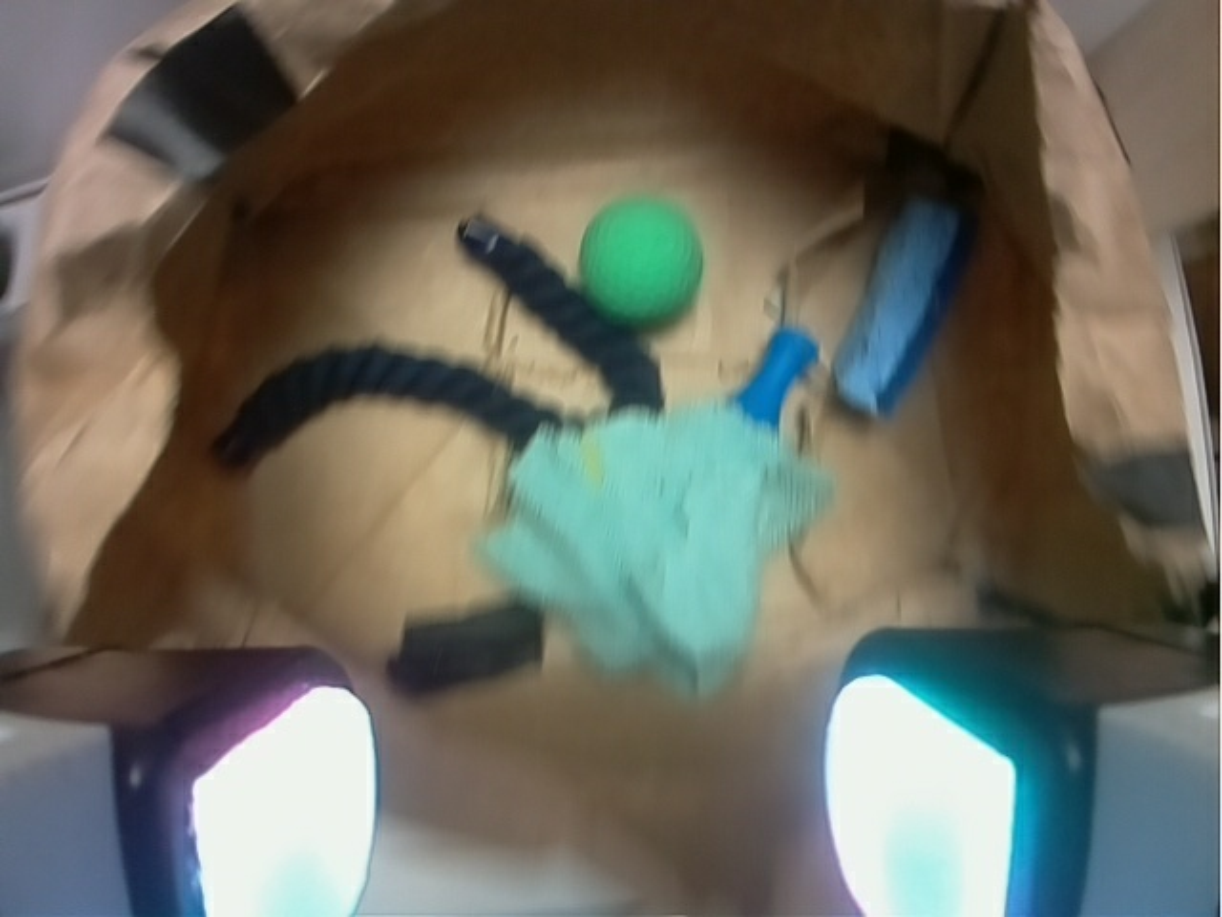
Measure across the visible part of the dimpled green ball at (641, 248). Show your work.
True size ≈ 4.5 cm
Edges: (641, 197), (641, 329)
Apparent size = 329 - 197 = 132 px
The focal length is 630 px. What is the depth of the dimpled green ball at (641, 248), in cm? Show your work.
Depth = focal length × true size / apparent size = 630 × 4.5 / 132 = 21.5 cm
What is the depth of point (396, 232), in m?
0.236
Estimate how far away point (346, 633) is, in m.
0.227
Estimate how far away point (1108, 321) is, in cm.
12.6
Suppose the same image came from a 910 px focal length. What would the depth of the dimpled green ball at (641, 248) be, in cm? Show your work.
Depth = focal length × true size / apparent size = 910 × 4.5 / 132 = 31.0 cm
